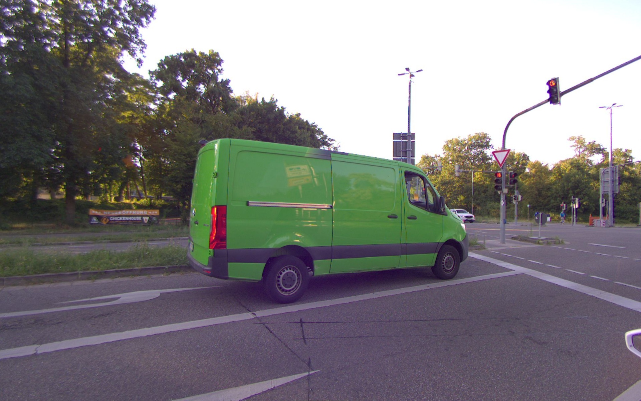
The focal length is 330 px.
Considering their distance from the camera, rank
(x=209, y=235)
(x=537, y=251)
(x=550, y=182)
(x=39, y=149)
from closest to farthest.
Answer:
(x=209, y=235)
(x=537, y=251)
(x=39, y=149)
(x=550, y=182)

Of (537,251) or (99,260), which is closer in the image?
(99,260)

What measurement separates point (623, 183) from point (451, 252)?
77846 mm

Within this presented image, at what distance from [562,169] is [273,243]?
69796 mm

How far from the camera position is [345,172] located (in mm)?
5556

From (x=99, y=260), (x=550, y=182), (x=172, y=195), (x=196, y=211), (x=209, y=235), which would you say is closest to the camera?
(x=209, y=235)

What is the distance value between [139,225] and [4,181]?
7.03 m

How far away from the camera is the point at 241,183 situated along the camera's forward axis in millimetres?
4627

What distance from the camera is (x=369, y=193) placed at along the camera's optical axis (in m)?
5.82

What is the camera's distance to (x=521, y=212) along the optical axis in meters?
61.0

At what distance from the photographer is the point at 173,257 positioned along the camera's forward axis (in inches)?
280

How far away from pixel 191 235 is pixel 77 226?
18.2 meters

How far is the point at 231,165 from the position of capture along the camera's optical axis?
457 cm

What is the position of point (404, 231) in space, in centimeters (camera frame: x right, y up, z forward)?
(153, -51, 617)

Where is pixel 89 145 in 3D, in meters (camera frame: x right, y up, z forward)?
(-13.87, 3.28, 19.54)

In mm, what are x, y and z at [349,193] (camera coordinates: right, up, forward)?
(440, 152, 5537)

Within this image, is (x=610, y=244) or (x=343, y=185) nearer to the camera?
(x=343, y=185)

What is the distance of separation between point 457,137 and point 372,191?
79.4m

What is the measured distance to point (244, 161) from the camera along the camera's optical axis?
467cm

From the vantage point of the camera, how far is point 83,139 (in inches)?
773

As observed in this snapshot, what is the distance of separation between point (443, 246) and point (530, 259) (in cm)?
417

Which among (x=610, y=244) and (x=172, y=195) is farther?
(x=172, y=195)

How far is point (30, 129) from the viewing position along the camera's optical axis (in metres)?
15.9
